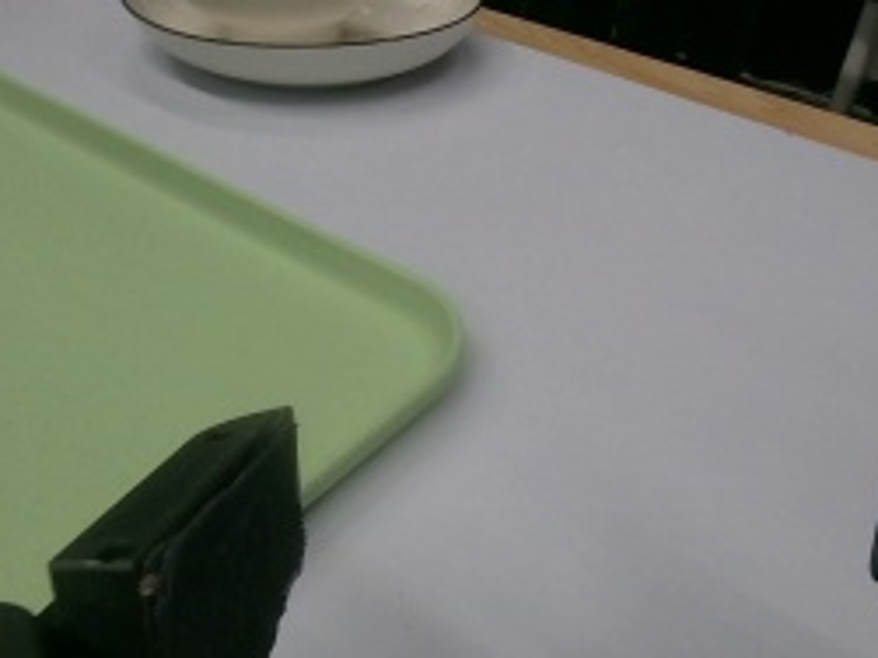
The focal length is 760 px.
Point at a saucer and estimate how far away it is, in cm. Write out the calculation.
Position in the image: (190, 36)
Edge pixels: (155, 43), (456, 43)
Apparent size = 456 − 155 = 301 px
Real size ≈ 13.7 cm
Distance = focal length × real size ÷ apparent size = 760 × 13.7 ÷ 301 = 34.6 cm
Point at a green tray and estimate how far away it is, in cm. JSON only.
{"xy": [47, 302], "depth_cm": 23.7}
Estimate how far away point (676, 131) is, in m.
0.365
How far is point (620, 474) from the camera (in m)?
0.206
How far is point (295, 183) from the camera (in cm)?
30.5
